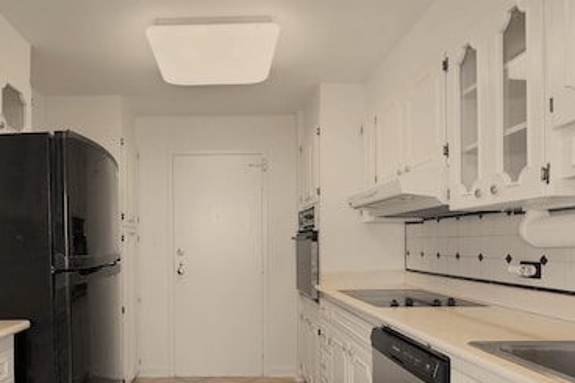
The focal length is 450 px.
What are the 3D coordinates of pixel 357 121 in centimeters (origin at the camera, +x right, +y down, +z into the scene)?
(47, -49, 347)

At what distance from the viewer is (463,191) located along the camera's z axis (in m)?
2.03

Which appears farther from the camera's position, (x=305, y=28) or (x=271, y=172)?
(x=271, y=172)

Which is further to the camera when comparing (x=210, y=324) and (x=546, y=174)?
(x=210, y=324)

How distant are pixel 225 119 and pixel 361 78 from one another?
1338 millimetres

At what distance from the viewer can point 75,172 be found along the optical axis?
1729 mm

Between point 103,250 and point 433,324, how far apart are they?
1.42 metres

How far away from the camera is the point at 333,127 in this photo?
135 inches

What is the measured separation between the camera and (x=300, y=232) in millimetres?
3726

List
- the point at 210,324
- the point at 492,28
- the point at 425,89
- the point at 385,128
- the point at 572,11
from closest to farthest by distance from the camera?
the point at 572,11 < the point at 492,28 < the point at 425,89 < the point at 385,128 < the point at 210,324

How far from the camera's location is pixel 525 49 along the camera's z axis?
5.63ft

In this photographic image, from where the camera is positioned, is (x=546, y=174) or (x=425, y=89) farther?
(x=425, y=89)

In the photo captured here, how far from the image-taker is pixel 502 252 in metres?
2.28

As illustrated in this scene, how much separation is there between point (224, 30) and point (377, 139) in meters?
1.26

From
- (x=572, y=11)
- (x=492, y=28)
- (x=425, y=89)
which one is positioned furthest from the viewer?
(x=425, y=89)

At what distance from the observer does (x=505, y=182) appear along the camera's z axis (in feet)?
5.72

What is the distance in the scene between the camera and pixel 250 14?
7.93ft

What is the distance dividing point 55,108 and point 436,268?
3002mm

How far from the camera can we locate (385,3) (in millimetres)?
2438

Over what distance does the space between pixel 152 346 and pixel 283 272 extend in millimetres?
1387

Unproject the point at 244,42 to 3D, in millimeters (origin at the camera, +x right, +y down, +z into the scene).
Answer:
(-239, -753, 2413)

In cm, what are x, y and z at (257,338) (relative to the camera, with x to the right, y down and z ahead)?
(-29, 136, 403)

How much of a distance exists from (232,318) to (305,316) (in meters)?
0.75
